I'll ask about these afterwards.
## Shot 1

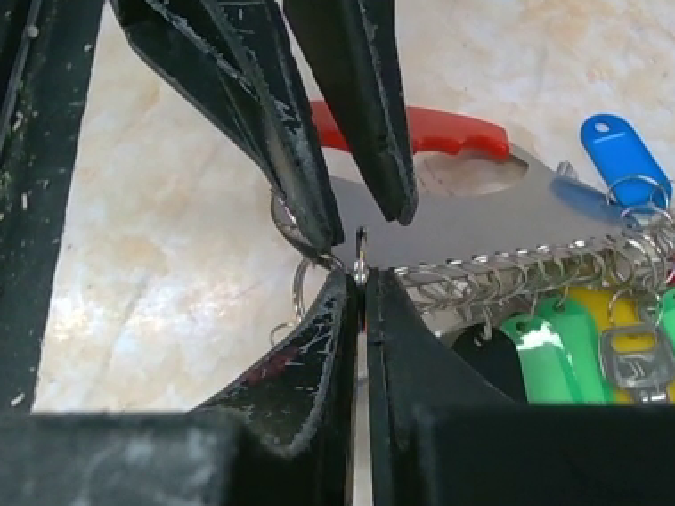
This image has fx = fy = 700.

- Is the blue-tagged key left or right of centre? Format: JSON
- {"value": "right"}
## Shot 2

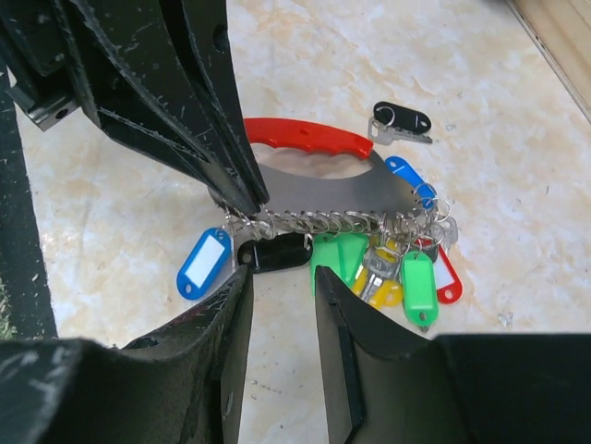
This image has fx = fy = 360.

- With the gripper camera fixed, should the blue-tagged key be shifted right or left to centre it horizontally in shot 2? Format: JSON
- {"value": "right"}
